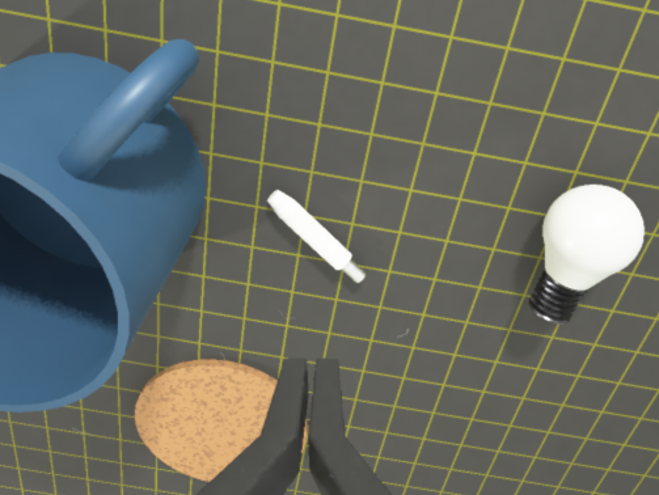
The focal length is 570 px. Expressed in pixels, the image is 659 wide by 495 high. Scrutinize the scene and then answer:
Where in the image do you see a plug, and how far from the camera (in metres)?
(315, 235), 0.218 metres

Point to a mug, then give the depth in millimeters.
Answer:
[3, 254], 222 millimeters

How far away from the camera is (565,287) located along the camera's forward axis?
20.4 cm

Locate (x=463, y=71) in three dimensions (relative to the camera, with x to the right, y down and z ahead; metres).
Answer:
(0.045, -0.060, 0.189)

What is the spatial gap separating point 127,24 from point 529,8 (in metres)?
0.132

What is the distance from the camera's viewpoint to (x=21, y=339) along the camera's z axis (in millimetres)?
201

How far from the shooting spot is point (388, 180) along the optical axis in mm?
213

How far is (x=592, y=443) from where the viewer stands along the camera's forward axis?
11.00 inches

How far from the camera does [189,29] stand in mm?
189

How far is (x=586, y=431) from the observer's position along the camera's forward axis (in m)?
0.276

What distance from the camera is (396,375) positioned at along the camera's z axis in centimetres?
26.5

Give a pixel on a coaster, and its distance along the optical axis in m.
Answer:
[203,414], 0.283 m

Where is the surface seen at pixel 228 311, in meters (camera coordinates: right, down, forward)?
(-0.044, 0.028, 0.252)

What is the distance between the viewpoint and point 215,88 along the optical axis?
0.199m

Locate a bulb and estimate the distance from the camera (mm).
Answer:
[584,246], 186 mm

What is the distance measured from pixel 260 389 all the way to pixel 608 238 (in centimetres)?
16.6
